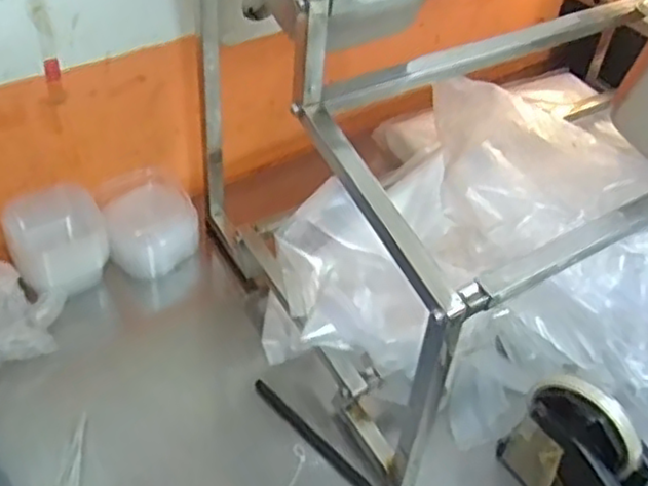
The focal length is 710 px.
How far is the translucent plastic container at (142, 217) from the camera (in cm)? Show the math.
Endpoints: (138, 169), (164, 276)
Physical size ≈ 11.0 cm
Size in pixels = √((164 - 138)² + (276 - 169)²) = 110 px
Distance from the camera = focal length · physical size / size in pixels = 710 · 11.0 / 110 = 71.0 cm
